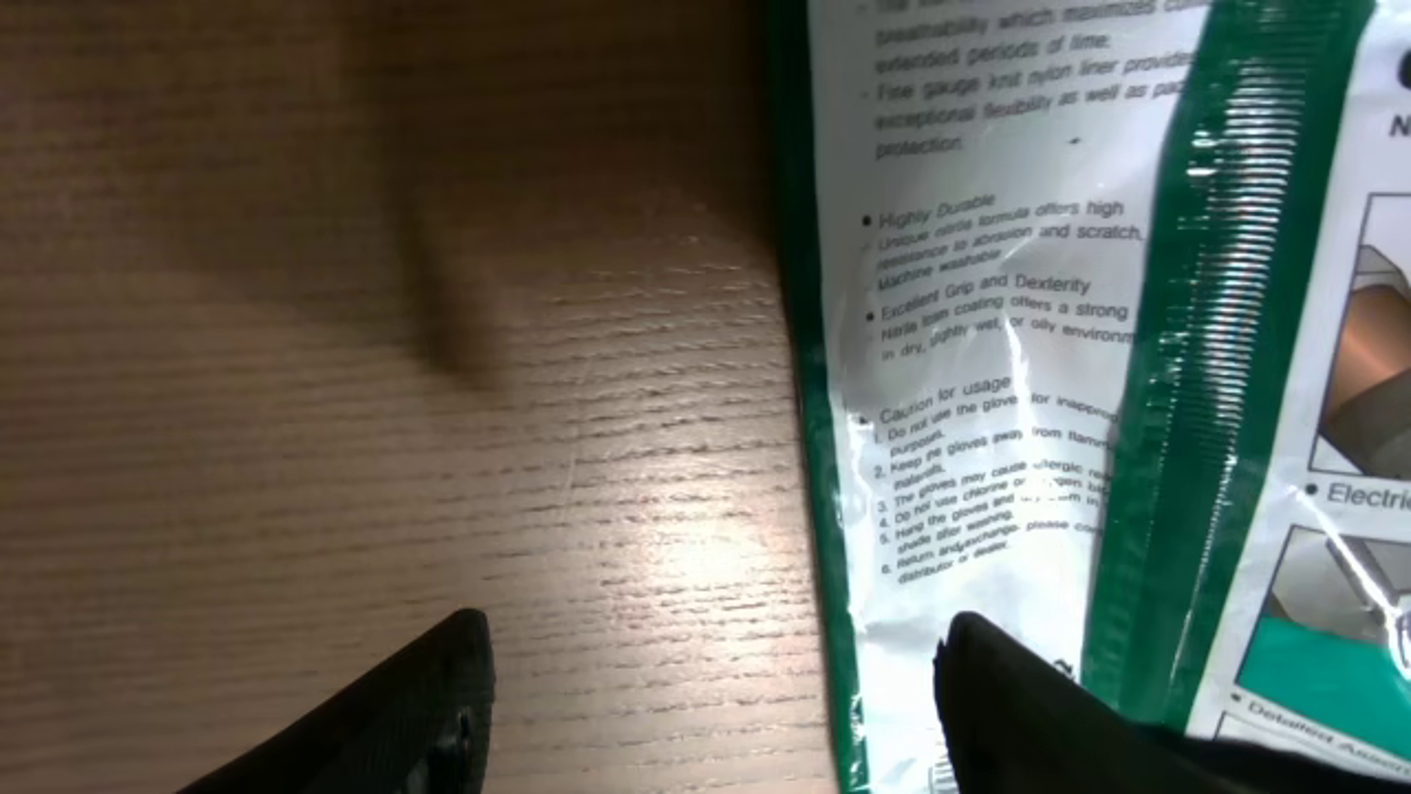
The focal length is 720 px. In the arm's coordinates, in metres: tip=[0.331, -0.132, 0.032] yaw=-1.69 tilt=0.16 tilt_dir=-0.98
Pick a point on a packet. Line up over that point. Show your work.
Packet: pixel (1198, 614)
Where the gripper would land: (678, 501)
Offset right in the picture ≈ 0.105 m
Offset up in the picture ≈ -0.026 m
Picture right, in the arm's axes = (cos(yaw), sin(yaw)) = (cos(-1.69), sin(-1.69)) = (-0.119, -0.993)
Picture up, in the arm's axes = (-sin(yaw), cos(yaw)) = (0.993, -0.119)
Move = offset right * picture right + offset up * picture up = 0.105 * (-0.119, -0.993) + (-0.026) * (0.993, -0.119) = (-0.038, -0.101) m
Goal = tip + move = (0.331, -0.132) + (-0.038, -0.101) = (0.293, -0.233) m
Distance to move = sqrt((-0.038)^2 + (-0.101)^2) = 0.108 m
Lined up before moving (within 0.02 m)? 0.108 >= 0.02, so no
